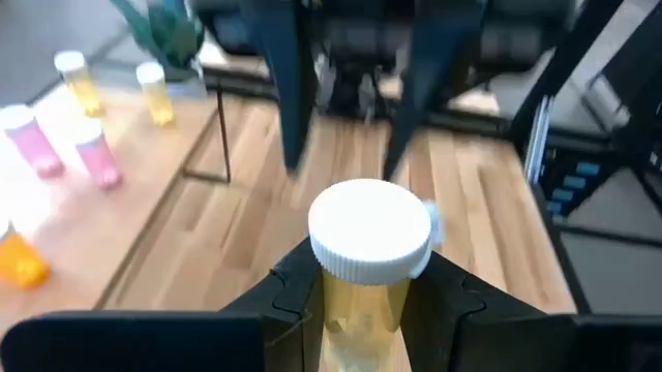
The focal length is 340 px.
[request] The spot at pixel (152, 30) vs the yellow bottle at (364, 271): is the first one farther from the camera?
[reply] yes
[request] What distance separates the spot at pixel (399, 150) from the camera? In cm, please. Just the number.
[reply] 17.6
[request] Determine whether the spot at pixel (294, 56) is positioned farther from the camera than the spot at pixel (48, 87).
[reply] no
[request] How far does the spot at pixel (32, 80) lie from the point of view of this shot? In cm, please. Just the number.
[reply] 197.2
[request] Is it more than 68 centimeters from the camera to the spot at pixel (133, 29)?
[reply] no
[request] distance from camera to the spot at pixel (62, 19)? In cm, please. Just the number.
[reply] 247.2
[request] If you measured straight from the spot at pixel (32, 80) to the spot at pixel (294, 56) with a ruler, what would you get? In cm, please. Just the number.
[reply] 262.0
